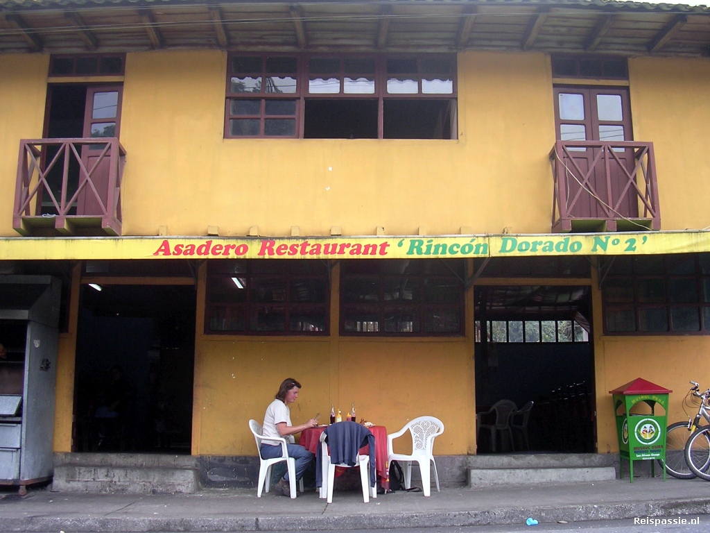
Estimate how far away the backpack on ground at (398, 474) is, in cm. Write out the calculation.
Opposite edges: (395, 461), (397, 490)
Actual span ≈ 37.7 cm
Span in pixels = √((397 - 395)² + (490 - 461)²) = 29 px
Focal length ≈ 670 px
Distance = focal length × actual span / span in pixels = 670 × 37.7 / 29 = 871.0 cm
